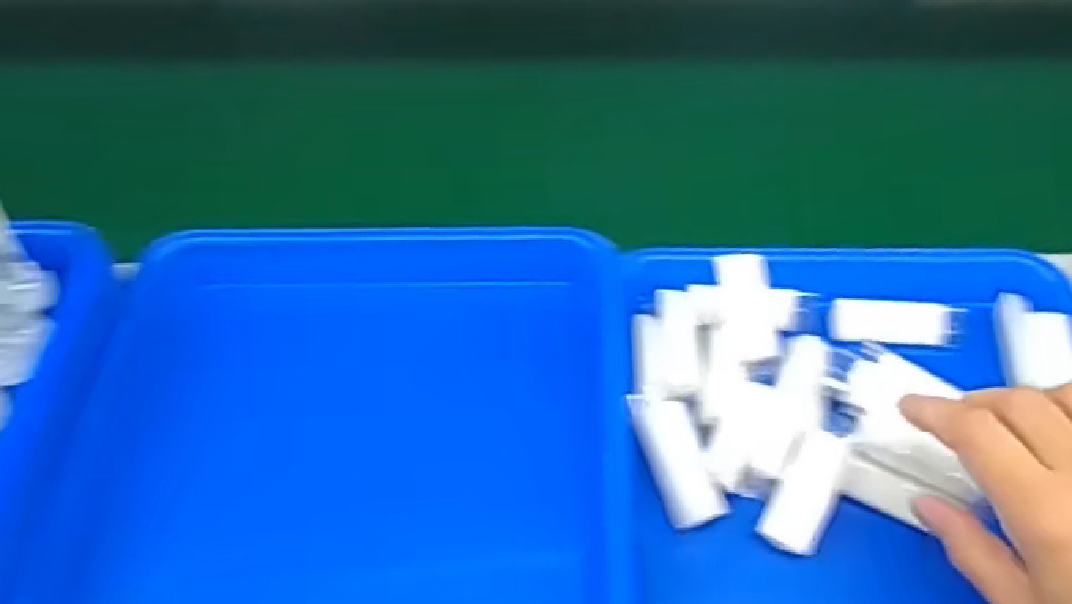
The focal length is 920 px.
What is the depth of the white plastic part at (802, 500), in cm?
41.9
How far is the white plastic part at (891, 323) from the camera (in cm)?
47.9
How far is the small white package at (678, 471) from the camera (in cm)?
42.3
